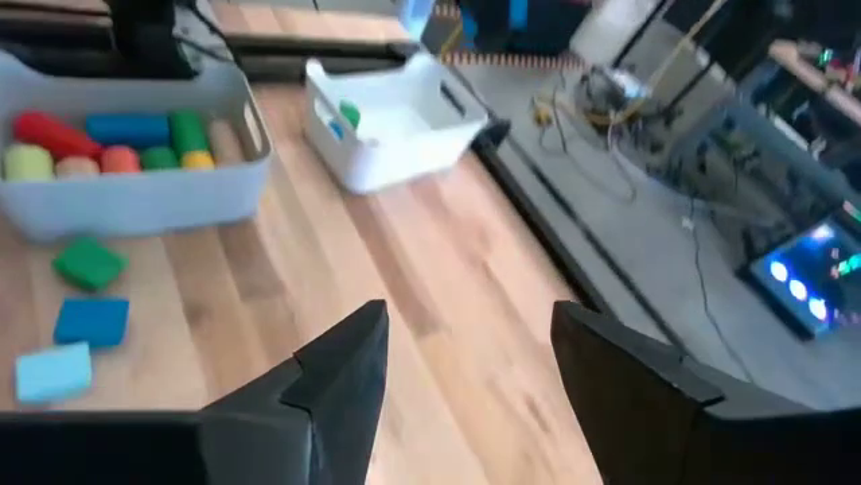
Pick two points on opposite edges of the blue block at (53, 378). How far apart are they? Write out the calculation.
Actual size: about 3.2 cm
Opposite edges: (49, 349), (57, 399)
Apparent size = sqrt((57 - 49)^2 + (399 - 349)^2) = 51 px
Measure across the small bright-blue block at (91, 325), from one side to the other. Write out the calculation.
Actual size: about 3.3 cm
Opposite edges: (91, 299), (91, 346)
Apparent size = 346 - 299 = 47 px
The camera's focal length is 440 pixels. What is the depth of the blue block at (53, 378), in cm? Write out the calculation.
Depth = focal length * actual size / apparent size = 440 * 3.2 / 51 = 27.6 cm
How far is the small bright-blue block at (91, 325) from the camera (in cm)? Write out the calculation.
Depth = focal length * actual size / apparent size = 440 * 3.3 / 47 = 30.9 cm
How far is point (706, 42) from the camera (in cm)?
271.4
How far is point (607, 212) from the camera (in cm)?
235.1
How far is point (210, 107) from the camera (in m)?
0.435
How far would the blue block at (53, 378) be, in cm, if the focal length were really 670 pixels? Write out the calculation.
Depth = focal length * actual size / apparent size = 670 * 3.2 / 51 = 42.0 cm
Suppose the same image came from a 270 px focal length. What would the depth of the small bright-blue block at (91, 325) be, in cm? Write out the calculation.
Depth = focal length * actual size / apparent size = 270 * 3.3 / 47 = 19.0 cm
